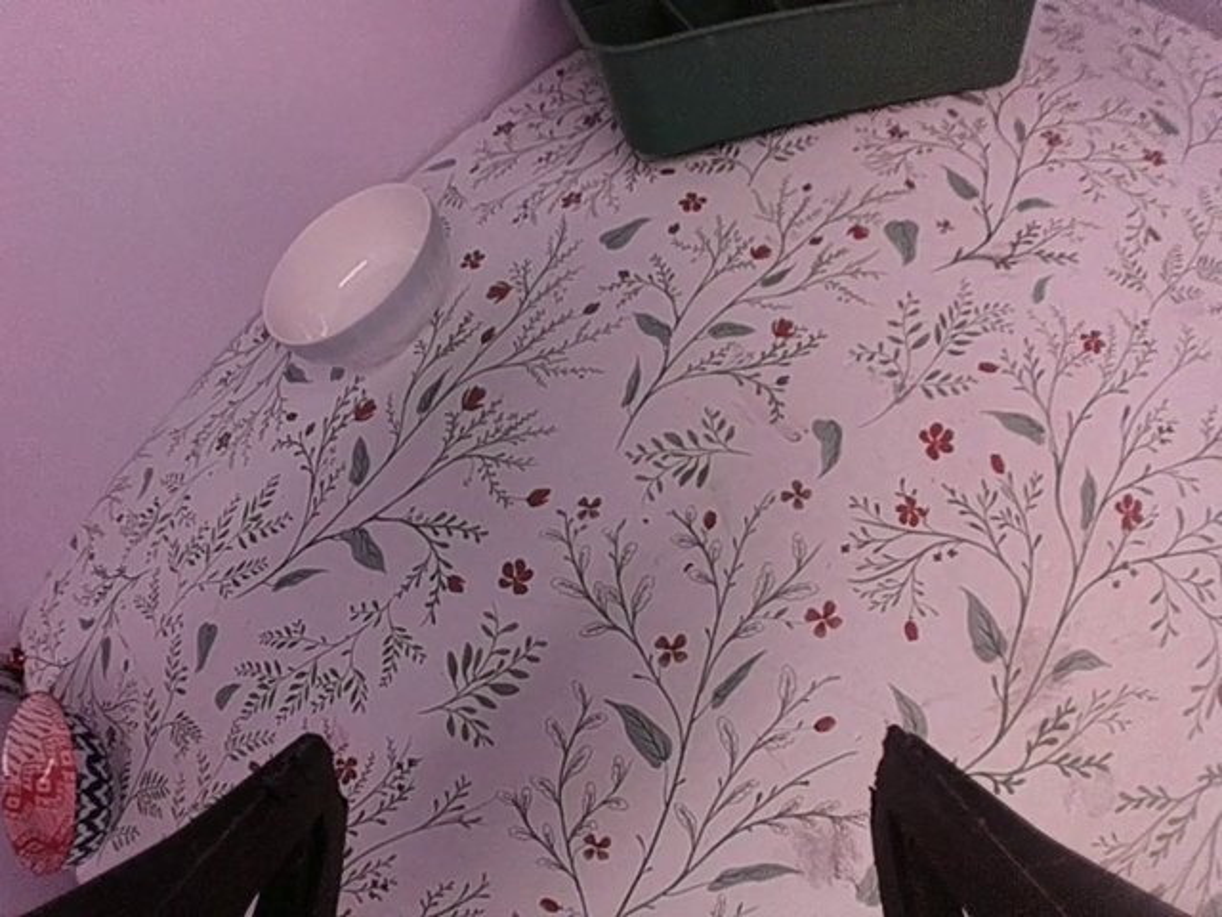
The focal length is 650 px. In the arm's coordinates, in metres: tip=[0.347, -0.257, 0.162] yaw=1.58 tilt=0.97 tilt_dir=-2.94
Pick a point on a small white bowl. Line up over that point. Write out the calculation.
Small white bowl: at (354, 291)
Where the gripper would land: (720, 772)
Gap right in the image ≈ -0.202 m
Gap up in the image ≈ 0.270 m
Image right, in the arm's axes = (cos(yaw), sin(yaw)) = (cos(1.58), sin(1.58)) = (-0.009, 1.000)
Image up, in the arm's axes = (-sin(yaw), cos(yaw)) = (-1.000, -0.009)
Move = gap right × image right + gap up × image up = -0.202 × (-0.009, 1.000) + 0.270 × (-1.000, -0.009) = (-0.268, -0.204) m
Goal = tip + move = (0.347, -0.257) + (-0.268, -0.204) = (0.079, -0.461) m
Distance to move = √((-0.268)² + (-0.204)²) = 0.337 m
Lined up before moving (within 0.02 m)? 0.337 ≥ 0.02, so no
